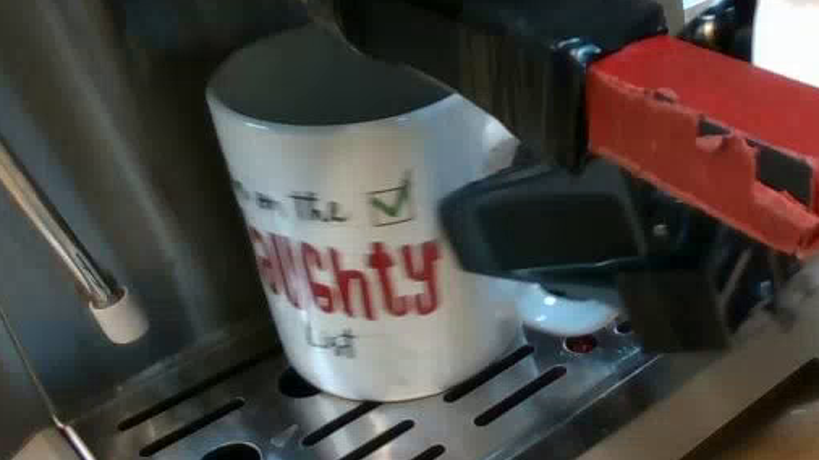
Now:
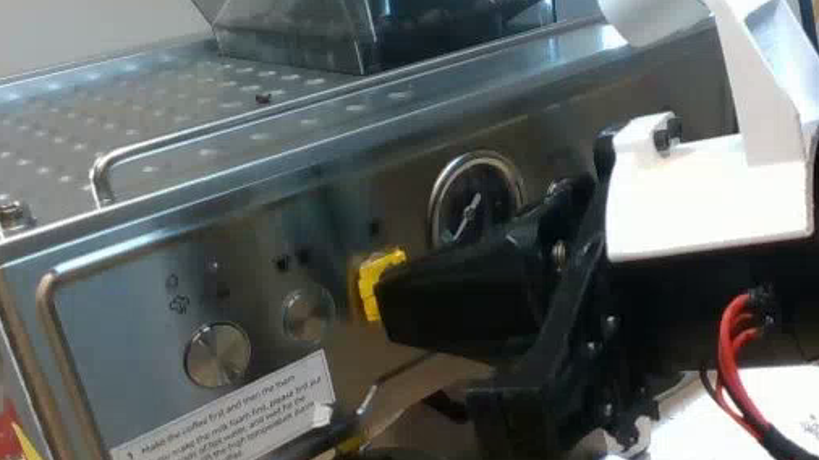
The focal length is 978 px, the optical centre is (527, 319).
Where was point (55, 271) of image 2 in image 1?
out of view
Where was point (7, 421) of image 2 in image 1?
out of view
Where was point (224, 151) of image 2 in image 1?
out of view
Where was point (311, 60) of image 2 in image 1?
out of view
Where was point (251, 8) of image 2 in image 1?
out of view
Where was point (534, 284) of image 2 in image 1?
out of view
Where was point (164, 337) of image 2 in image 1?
out of view
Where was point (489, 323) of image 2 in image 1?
out of view
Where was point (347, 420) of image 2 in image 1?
out of view
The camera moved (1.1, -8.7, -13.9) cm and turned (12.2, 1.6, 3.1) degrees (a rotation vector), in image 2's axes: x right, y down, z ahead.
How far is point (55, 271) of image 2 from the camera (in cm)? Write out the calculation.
Same point in image 1: out of view, so can't triangulate
Depth by eye ≈ 24.6 cm
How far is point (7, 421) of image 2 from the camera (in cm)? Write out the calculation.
Same point in image 1: out of view, so can't triangulate
Depth by eye ≈ 28.9 cm
